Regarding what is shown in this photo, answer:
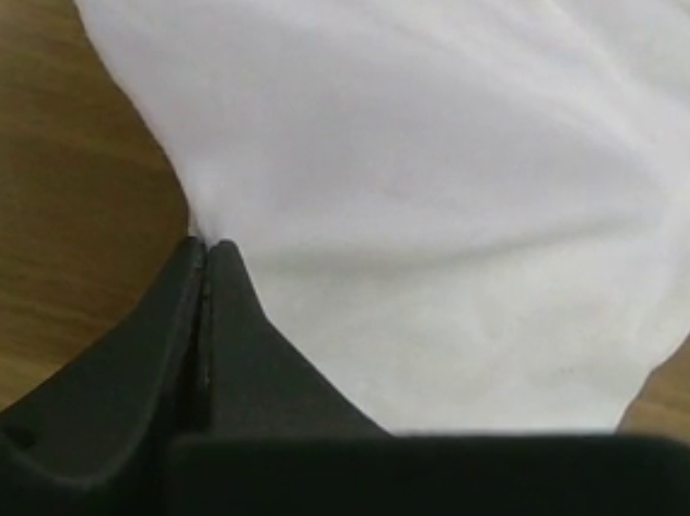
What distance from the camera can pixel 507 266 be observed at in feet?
0.799

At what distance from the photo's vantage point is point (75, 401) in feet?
0.277

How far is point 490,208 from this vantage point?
0.237m

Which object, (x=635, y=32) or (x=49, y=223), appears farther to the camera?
(x=635, y=32)

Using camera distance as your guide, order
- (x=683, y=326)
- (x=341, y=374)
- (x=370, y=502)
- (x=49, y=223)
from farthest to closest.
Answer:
(x=683, y=326) > (x=341, y=374) > (x=49, y=223) > (x=370, y=502)

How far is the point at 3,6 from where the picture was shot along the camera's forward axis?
204 mm

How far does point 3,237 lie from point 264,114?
0.068 m

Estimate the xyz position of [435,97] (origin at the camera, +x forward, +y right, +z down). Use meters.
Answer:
(0.227, 0.021, -0.039)

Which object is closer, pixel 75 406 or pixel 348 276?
pixel 75 406

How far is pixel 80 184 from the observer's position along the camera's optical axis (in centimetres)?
22.0

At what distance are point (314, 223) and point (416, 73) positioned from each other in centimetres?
4.3

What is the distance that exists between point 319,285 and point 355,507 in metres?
0.199

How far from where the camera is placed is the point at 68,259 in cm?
22.4

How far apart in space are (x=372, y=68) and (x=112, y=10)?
0.062 metres

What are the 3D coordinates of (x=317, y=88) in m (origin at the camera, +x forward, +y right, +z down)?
(0.220, -0.007, -0.040)

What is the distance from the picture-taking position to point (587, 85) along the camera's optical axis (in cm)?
24.1

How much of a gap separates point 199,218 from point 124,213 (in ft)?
0.070

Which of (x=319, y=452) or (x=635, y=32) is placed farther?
(x=635, y=32)

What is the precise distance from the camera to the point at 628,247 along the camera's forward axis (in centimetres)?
25.2

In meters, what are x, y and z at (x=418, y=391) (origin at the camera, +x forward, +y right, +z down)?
(0.247, 0.018, 0.033)

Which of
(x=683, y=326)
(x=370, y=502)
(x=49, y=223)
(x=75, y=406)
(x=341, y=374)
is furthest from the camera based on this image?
(x=683, y=326)

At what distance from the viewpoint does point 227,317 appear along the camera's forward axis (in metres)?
0.109

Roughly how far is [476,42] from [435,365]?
0.081 metres
